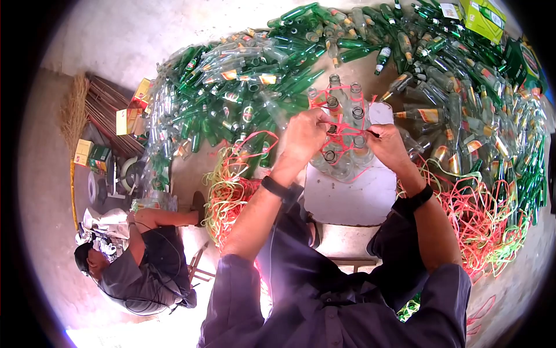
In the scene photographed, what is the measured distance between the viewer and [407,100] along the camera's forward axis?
73.9 centimetres

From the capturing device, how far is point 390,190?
532mm

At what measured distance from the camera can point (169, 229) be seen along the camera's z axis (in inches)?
32.33

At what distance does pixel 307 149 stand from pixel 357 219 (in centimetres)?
37.8

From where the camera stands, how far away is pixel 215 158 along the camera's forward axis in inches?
46.16

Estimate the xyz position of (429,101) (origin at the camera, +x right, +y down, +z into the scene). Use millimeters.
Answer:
(666, -348, 608)

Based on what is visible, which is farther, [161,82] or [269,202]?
[161,82]

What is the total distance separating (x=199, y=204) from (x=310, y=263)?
97.4 centimetres

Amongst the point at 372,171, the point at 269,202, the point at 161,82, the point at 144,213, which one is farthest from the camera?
the point at 161,82

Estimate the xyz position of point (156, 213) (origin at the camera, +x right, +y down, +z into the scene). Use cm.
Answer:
(-74.8, 22.2, 77.4)

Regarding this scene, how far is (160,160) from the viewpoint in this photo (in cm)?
140.5

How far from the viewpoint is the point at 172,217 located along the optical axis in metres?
0.902

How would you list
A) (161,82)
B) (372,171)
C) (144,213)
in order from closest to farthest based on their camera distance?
1. (372,171)
2. (144,213)
3. (161,82)

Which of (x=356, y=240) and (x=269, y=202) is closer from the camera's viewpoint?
(x=269, y=202)

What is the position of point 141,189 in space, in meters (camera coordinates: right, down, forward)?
(-1.775, 0.184, 1.575)

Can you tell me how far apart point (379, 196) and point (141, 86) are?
2274 millimetres

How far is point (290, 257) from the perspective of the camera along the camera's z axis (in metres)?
0.414

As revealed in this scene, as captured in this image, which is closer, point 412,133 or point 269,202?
point 269,202

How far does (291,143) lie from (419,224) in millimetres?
296

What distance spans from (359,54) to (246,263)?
3.652ft

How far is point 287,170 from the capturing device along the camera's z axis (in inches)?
12.19

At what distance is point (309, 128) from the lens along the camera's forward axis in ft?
1.026

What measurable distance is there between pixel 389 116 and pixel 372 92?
345 mm
